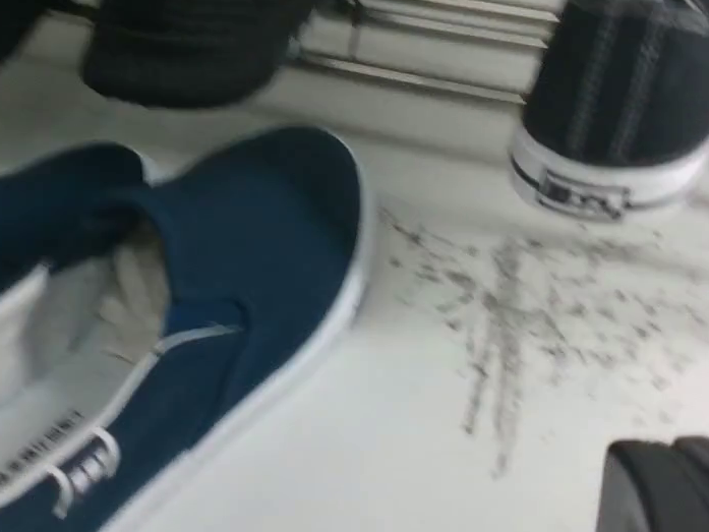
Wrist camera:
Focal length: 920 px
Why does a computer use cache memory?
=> It keeps frequently used data close to the processor so it can be reached faster than from main memory.
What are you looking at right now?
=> I see a blue slip-on shoe on a white surface with dark scuff marks, part of a black item with a white band at the upper right, and other dark shapes along the top.
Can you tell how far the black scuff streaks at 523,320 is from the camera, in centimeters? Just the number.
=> 40.5
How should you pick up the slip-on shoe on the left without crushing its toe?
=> Pinch the side rim gently.
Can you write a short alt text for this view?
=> A blue slip-on shoe with white trim rests on a pale, scuffed surface with other dark footwear nearby.
